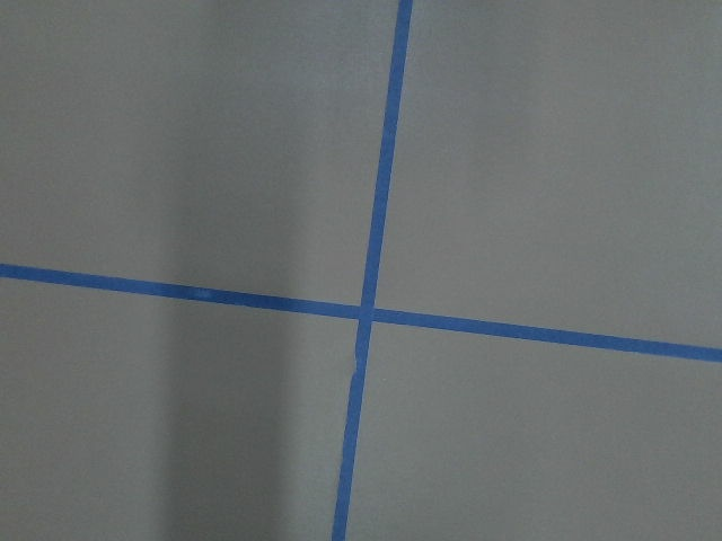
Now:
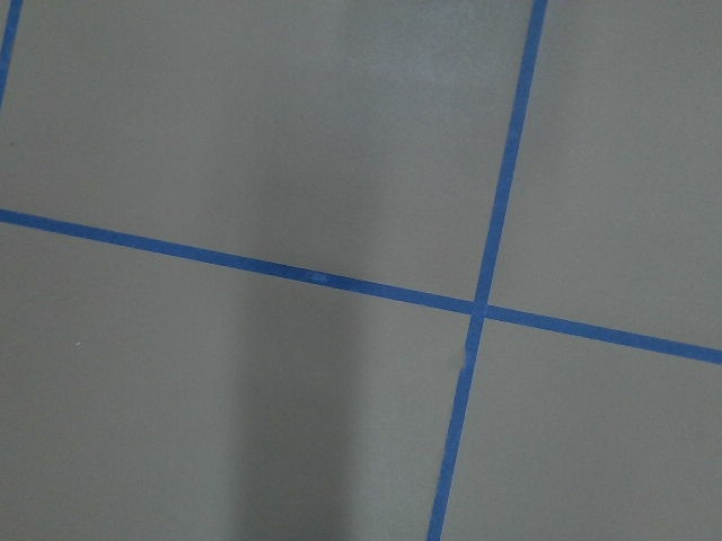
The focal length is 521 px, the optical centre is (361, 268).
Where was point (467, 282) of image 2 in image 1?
[353, 287]
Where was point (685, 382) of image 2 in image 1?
[568, 368]
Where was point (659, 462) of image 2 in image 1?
[548, 447]
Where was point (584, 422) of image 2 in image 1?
[476, 415]
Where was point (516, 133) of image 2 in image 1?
[391, 134]
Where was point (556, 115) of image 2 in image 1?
[429, 114]
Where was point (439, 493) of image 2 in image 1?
[340, 497]
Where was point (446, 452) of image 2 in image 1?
[343, 457]
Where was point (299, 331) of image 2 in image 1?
[186, 350]
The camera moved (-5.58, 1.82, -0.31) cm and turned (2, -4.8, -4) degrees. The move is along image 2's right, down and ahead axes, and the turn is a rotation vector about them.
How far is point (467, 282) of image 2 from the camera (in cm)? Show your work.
Match in image 1: (353, 287)
Lens distortion: small
Corrected for the turn = (353, 287) rotated by (-2, 4.8, 4) degrees = (395, 306)
Disparity in x = 395 - 467 = -72 px
Pixels from centre = 395 - 361 = 34 px
Depth = (focal length · move right - pixels from centre · move ahead) / disparity = (521 · (-5.58) - 34 · (-0.31)) / (-72) = (-2907.18 - (-10.54)) / (-72) = -2896.64 / (-72) = 40.2 cm
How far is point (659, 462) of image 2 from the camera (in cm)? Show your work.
Match in image 1: (548, 447)
Lens distortion: small
Corrected for the turn = (548, 447) rotated by (-2, 4.8, 4) degrees = (587, 489)
Disparity in x = 587 - 659 = -72 px
Pixels from centre = 587 - 361 = 226 px
Depth = (focal length · move right - pixels from centre · move ahead) / disparity = (521 · (-5.58) - 226 · (-0.31)) / (-72) = (-2907.18 - (-70.06)) / (-72) = -2837.12 / (-72) = 39.4 cm
